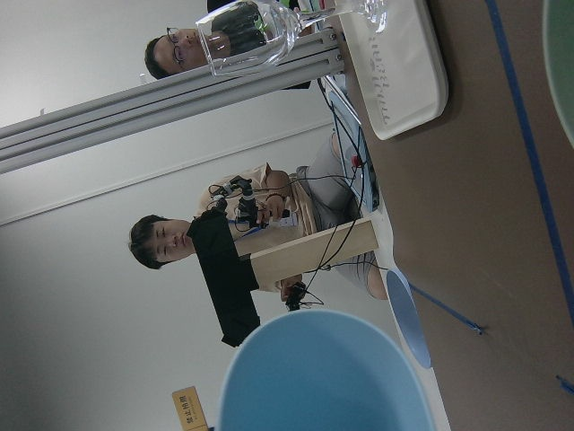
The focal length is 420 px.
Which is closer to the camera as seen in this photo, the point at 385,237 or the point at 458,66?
the point at 458,66

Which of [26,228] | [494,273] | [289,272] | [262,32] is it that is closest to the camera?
[494,273]

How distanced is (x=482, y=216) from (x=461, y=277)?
117mm

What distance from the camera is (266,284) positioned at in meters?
1.292

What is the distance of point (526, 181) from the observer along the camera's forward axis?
0.301 metres

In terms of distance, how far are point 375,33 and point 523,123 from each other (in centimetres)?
26.0

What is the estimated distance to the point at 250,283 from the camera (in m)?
1.285

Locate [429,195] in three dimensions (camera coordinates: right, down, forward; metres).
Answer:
(0.167, -0.027, 0.491)

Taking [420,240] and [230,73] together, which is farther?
[420,240]

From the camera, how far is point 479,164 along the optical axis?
1.177 ft

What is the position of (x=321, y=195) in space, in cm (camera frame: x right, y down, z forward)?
(13.1, -8.7, 160.8)

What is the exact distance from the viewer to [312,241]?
4.233ft

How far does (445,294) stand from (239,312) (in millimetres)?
847

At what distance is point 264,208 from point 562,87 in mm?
1326

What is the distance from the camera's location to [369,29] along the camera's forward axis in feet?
1.634

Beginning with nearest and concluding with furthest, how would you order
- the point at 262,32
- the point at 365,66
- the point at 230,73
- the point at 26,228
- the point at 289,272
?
the point at 262,32 → the point at 230,73 → the point at 365,66 → the point at 289,272 → the point at 26,228

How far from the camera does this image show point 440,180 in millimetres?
447

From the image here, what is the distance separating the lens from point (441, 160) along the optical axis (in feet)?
1.408

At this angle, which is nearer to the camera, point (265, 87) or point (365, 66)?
point (365, 66)

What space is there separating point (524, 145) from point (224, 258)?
3.477 ft

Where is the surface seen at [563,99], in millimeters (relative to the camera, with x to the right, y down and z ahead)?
(114, -49, 171)

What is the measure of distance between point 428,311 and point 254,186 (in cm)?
123.1

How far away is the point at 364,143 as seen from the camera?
3.309 ft
